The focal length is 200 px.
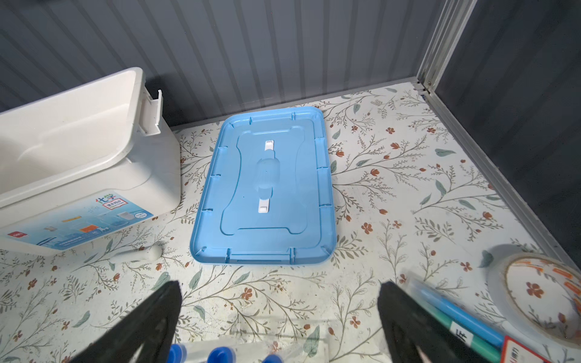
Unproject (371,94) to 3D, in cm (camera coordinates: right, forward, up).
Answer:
(22.3, 49.3, 18.7)

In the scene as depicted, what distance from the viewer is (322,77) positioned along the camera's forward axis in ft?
1.691

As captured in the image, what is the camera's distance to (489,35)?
0.368 meters

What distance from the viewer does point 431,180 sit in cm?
34.9

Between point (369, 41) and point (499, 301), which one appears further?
point (369, 41)

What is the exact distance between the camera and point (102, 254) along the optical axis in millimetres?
381

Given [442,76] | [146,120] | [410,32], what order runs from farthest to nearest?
[442,76] > [410,32] > [146,120]

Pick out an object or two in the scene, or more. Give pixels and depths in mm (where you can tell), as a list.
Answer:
- highlighter pack [456, 316]: 238 mm
- tape roll [540, 295]

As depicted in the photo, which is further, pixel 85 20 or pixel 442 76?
pixel 442 76

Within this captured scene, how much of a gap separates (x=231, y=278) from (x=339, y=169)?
0.858 feet

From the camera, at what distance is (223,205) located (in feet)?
1.271

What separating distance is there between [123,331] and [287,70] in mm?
522

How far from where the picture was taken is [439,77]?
501 millimetres

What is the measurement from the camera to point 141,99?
13.17 inches

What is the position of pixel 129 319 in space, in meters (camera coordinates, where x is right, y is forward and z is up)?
(-0.052, 0.070, -0.046)

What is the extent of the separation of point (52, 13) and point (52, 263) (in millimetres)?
439

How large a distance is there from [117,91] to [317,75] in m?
0.434

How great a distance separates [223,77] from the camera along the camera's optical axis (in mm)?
497
